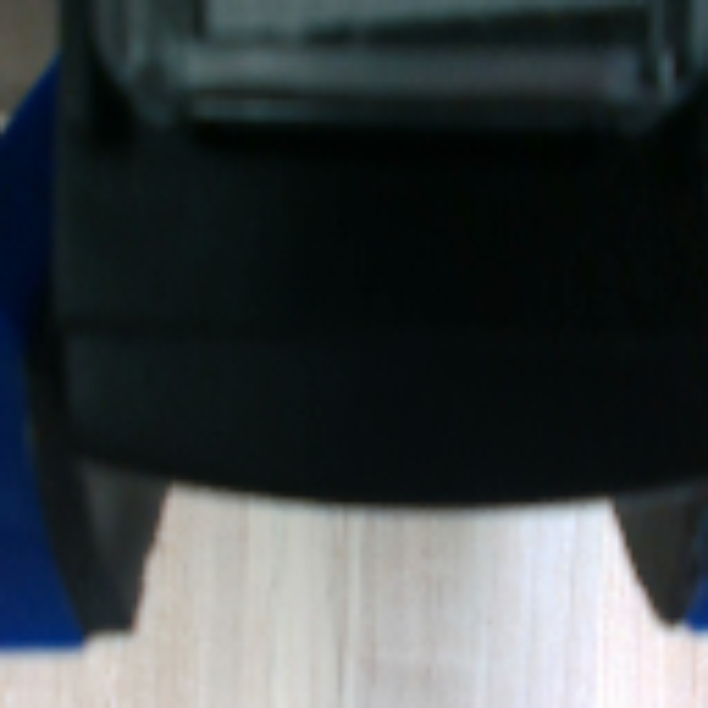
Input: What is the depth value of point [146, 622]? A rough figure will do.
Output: 18 centimeters
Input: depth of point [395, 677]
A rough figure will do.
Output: 18 centimeters
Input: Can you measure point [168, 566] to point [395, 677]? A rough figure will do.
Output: 6 centimeters
